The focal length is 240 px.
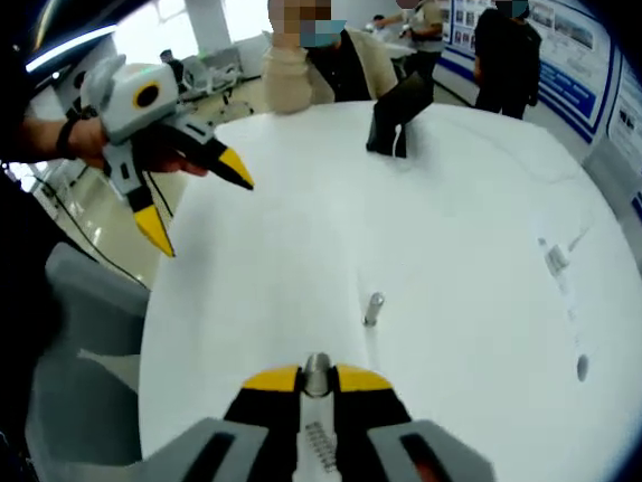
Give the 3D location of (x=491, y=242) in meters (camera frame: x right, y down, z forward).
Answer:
(0.231, -0.002, 0.257)

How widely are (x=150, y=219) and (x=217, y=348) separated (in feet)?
0.481

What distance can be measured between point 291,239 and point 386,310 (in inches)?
5.49

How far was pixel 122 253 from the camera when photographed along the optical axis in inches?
53.46

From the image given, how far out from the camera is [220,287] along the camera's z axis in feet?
0.836

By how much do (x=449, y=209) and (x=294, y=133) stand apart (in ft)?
1.082

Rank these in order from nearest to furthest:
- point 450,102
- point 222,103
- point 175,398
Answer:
1. point 175,398
2. point 450,102
3. point 222,103

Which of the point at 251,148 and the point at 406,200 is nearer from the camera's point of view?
the point at 406,200

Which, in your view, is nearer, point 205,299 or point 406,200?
point 205,299

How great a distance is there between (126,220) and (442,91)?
409.2 cm

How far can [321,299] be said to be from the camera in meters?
0.238

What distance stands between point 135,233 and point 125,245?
5.29 inches

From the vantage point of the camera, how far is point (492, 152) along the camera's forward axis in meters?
0.382

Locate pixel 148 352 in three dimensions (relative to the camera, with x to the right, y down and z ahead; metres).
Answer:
(-0.214, 0.134, 0.207)

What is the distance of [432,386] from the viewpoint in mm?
173

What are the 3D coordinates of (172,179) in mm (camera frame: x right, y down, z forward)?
(-1367, -593, 1818)

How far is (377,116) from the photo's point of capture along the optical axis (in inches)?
16.98

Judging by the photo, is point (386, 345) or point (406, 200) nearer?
point (386, 345)

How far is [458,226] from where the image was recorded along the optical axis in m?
0.277

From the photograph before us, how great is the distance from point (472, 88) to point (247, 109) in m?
2.761

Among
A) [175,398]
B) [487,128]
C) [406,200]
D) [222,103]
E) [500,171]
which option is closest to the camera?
[175,398]

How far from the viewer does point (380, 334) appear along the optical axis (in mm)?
210

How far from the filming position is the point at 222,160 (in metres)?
0.200
